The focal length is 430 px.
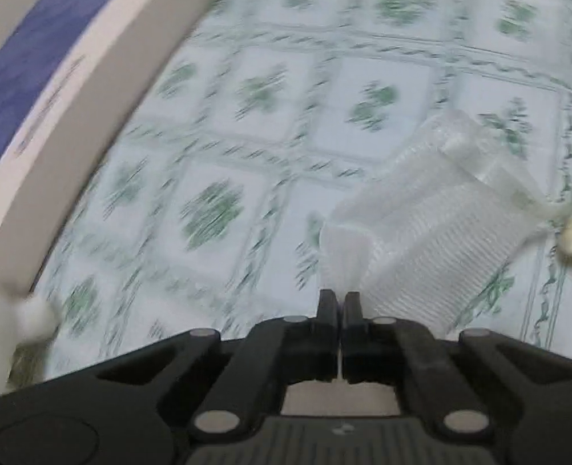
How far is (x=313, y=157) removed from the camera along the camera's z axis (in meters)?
0.269

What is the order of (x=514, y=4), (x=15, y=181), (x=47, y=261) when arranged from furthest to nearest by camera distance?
1. (x=47, y=261)
2. (x=15, y=181)
3. (x=514, y=4)

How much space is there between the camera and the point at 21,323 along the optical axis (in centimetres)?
28.2

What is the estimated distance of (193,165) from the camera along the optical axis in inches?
11.93

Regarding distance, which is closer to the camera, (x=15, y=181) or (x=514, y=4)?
(x=514, y=4)

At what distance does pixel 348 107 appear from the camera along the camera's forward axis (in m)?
0.271

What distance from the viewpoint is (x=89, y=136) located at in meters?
0.325

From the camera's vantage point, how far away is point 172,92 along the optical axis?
1.105 feet

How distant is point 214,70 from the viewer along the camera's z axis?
32.7 centimetres

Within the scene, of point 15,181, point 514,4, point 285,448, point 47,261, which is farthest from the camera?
point 47,261

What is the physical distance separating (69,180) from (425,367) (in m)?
0.333

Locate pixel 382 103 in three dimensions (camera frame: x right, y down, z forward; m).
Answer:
(0.062, -0.084, 0.263)

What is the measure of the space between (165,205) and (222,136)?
0.065 meters

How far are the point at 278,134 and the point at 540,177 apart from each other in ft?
0.565

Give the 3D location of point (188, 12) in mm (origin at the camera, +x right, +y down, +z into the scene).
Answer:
(-94, -197, 344)

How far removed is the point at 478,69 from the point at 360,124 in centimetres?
8.9

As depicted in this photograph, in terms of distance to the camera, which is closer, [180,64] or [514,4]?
[514,4]

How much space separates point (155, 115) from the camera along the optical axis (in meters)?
0.335

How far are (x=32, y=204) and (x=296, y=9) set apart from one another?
271mm

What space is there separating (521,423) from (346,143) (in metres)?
0.228

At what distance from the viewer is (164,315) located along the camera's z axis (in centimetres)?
27.3

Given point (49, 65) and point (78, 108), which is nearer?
point (78, 108)

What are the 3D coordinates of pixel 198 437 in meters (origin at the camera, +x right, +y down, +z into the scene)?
(-0.014, 0.031, 0.059)
